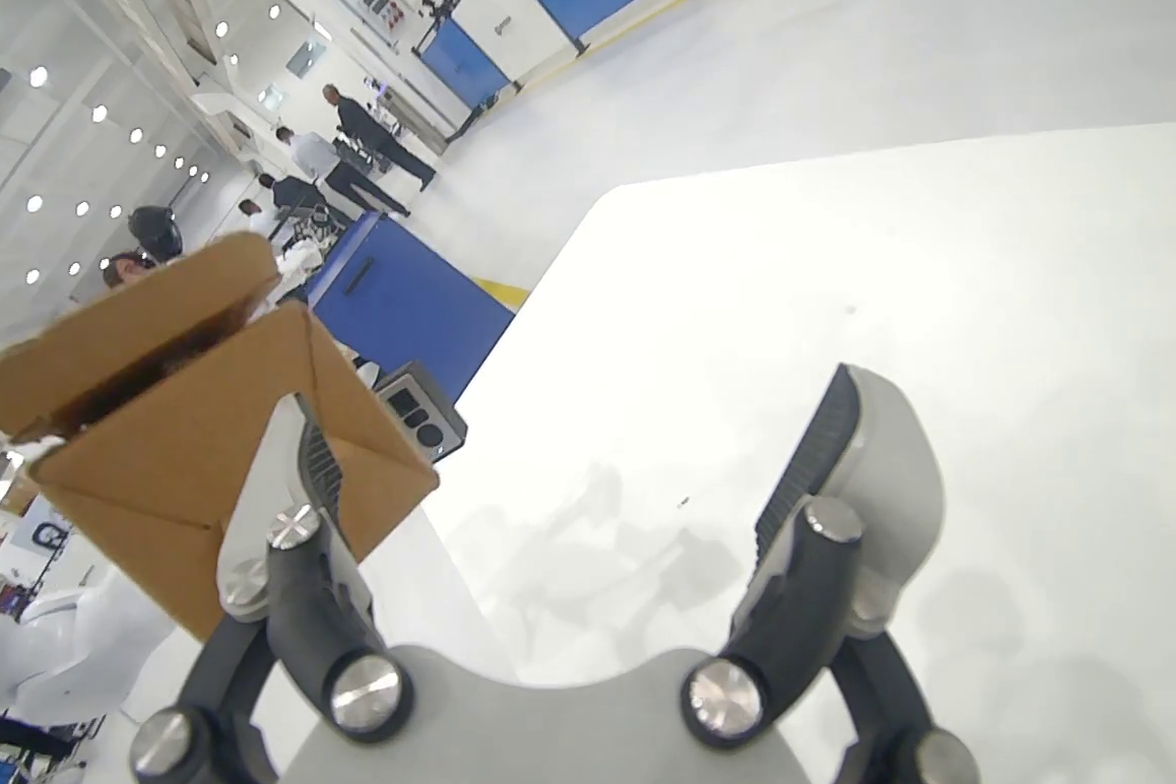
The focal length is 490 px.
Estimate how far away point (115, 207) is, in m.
5.615
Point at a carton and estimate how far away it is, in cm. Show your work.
Pixel: (157, 387)
Opposite edges: (80, 530), (335, 343)
Size in the image = √((335 - 80)² + (530 - 343)²) = 316 px
Real size ≈ 8.8 cm
Distance from the camera = focal length · real size / size in the image = 490 · 8.8 / 316 = 13.6 cm
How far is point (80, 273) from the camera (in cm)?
554.0
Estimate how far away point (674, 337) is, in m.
0.516
